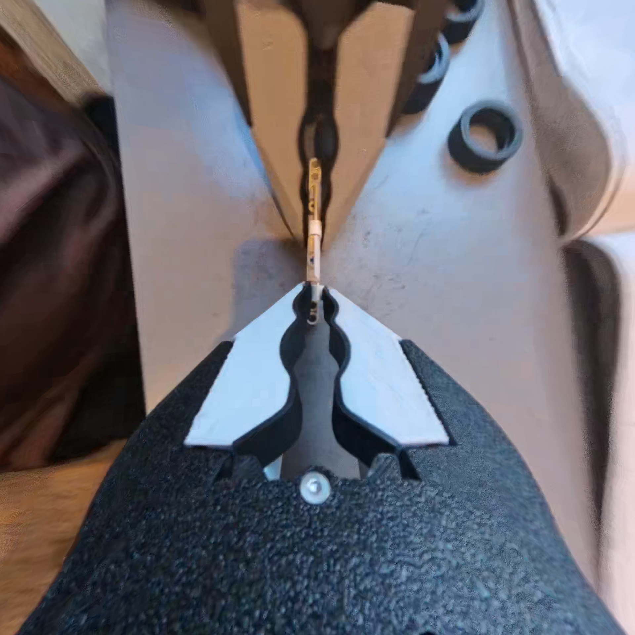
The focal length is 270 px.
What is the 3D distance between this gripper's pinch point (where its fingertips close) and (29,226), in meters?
0.196

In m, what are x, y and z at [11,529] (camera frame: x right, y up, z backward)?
(-0.821, -0.567, -0.714)

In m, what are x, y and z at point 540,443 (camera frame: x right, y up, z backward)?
(0.140, -0.079, -0.167)

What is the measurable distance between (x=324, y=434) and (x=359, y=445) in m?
0.093

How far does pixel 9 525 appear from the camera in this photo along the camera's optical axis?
2.346 ft

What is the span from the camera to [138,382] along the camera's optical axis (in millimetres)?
249

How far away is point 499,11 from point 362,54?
0.191 m

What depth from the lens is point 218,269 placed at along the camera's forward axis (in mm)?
162

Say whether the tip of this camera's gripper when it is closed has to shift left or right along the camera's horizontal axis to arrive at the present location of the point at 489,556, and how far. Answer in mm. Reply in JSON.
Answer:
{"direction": "right", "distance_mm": 28}

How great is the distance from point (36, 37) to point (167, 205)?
0.835 meters

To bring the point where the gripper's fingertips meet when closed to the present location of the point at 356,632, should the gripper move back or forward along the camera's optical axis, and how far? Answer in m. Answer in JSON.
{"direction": "back", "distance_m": 0.116}

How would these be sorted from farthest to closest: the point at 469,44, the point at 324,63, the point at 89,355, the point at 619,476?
the point at 89,355 → the point at 469,44 → the point at 619,476 → the point at 324,63

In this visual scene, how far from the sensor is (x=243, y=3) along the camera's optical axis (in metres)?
0.098

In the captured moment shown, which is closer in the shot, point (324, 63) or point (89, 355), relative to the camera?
point (324, 63)

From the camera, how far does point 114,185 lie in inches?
9.40

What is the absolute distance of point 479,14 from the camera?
17.9 cm

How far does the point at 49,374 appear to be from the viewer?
0.209 meters

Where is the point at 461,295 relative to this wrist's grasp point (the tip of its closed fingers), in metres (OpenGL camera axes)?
(0.094, 0.000, -0.020)

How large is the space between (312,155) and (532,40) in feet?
0.567

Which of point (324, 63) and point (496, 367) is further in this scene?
point (496, 367)

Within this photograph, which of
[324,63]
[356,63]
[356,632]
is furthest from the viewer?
[324,63]

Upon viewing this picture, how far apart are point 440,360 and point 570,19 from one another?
0.784 feet

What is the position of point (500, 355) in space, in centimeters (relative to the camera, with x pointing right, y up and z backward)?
(11.7, -2.4, -17.1)

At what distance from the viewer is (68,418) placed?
23.0 cm

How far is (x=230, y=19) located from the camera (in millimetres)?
100

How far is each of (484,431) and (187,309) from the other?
15.3cm
